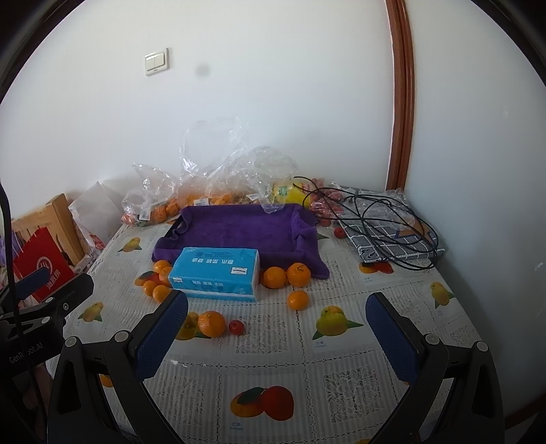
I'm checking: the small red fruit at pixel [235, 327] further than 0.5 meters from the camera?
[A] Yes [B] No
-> [B] No
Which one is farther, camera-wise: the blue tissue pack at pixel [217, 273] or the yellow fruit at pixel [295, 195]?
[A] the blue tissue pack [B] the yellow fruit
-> [B] the yellow fruit
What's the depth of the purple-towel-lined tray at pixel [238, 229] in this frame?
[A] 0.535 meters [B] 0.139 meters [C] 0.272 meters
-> [A] 0.535 meters
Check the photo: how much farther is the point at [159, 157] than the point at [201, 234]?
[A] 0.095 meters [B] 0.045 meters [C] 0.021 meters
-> [A] 0.095 meters
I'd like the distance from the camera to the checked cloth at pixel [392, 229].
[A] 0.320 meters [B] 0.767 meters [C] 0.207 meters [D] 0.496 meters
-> [D] 0.496 meters
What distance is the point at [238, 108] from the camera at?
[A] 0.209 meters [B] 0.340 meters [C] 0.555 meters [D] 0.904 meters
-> [C] 0.555 meters
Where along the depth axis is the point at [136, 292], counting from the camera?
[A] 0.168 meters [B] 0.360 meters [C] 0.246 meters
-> [B] 0.360 meters
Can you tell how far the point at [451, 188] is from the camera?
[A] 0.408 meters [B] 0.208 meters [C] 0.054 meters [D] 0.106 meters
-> [A] 0.408 meters
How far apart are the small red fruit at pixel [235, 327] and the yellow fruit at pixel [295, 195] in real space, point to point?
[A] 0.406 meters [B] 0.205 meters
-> [A] 0.406 meters
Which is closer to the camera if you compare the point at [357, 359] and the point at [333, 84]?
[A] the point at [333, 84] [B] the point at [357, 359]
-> [B] the point at [357, 359]
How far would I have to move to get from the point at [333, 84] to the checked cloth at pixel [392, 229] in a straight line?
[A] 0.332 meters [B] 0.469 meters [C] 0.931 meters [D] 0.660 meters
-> [B] 0.469 meters
